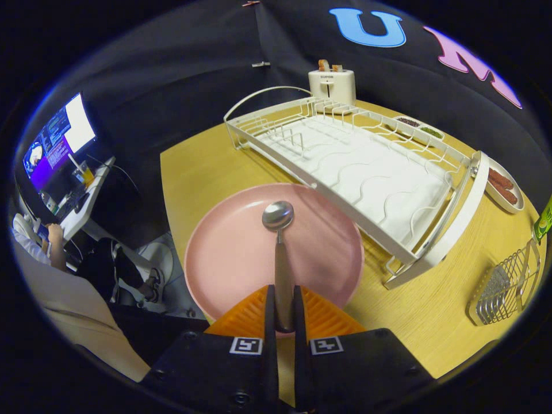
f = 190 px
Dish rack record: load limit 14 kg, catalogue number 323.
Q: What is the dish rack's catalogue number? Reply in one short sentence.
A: The dish rack's catalogue number is 323.
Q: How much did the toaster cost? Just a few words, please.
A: Can't tell from the photo.
Q: The spot at pixel (202, 243) — depth? I need it in metres. Number only.
A: 0.220
Q: Depth to the spoon at (278, 215), please. I need it in metres. Number only.
A: 0.230
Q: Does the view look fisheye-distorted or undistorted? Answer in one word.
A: Fisheye-distorted
Q: Say which is nearer to the lens: the white dish rack at (351, 167) or the spot at pixel (291, 89).
A: white dish rack at (351, 167)
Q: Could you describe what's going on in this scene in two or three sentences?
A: A gripper is holding a spoon over a round pink plate on a light wooden table. A white dish rack stands beside the plate, with a toaster holding bread behind it and a wire basket off to the right. Dark curtains with large colorful letters hang in the background, and a person sits near a lit screen on the left.
